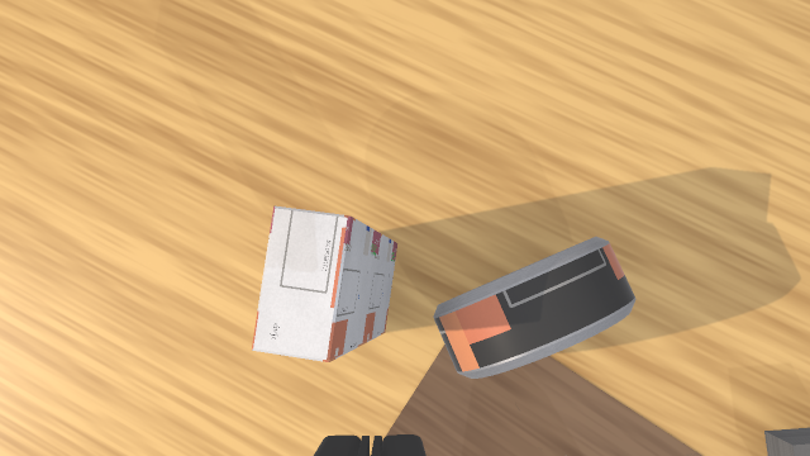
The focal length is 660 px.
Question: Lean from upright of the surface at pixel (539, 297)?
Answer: 89 deg

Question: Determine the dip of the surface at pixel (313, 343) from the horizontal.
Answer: 0 deg

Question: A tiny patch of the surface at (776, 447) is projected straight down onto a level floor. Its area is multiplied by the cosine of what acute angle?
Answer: 90 deg

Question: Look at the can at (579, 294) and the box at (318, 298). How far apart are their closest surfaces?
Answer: 2.6 cm

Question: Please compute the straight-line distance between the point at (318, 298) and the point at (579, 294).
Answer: 10.6 cm

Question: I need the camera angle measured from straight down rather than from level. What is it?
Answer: 8 deg

